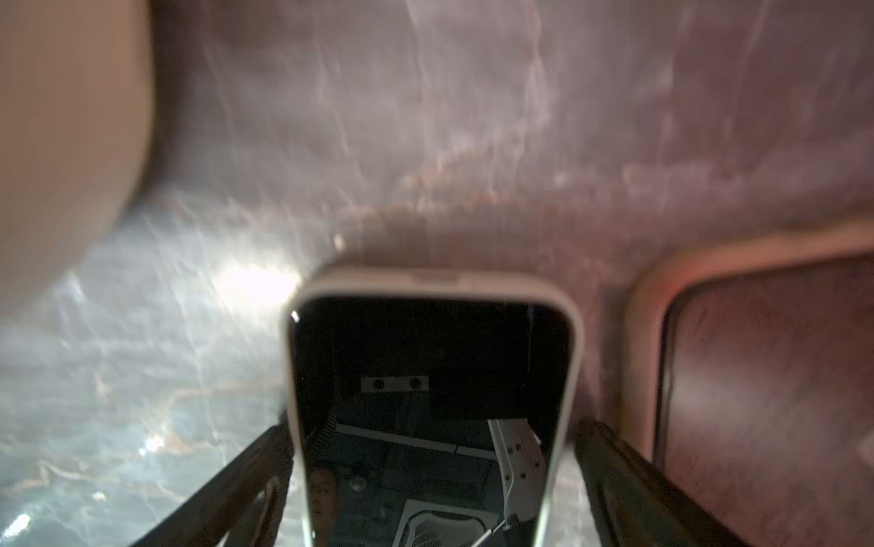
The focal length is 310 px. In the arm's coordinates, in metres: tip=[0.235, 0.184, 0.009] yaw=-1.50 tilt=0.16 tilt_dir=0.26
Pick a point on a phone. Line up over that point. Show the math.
Phone: at (435, 359)
Where the gripper would land: (433, 446)
Gap right in the picture ≈ 0.000 m
Gap up in the picture ≈ 0.031 m
Picture right, in the arm's axes = (cos(yaw), sin(yaw)) = (cos(-1.50), sin(-1.50)) = (0.071, -0.997)
Picture up, in the arm's axes = (-sin(yaw), cos(yaw)) = (0.997, 0.071)
Move = gap right · picture right + gap up · picture up = 0.000 · (0.071, -0.997) + 0.031 · (0.997, 0.071) = (0.031, 0.002) m
Target = tip + move = (0.235, 0.184) + (0.031, 0.002) = (0.266, 0.186) m
Length of the move = √(0.031² + 0.002²) = 0.031 m
Lined up before the move (within 0.02 m)? 0.031 ≥ 0.02, so no
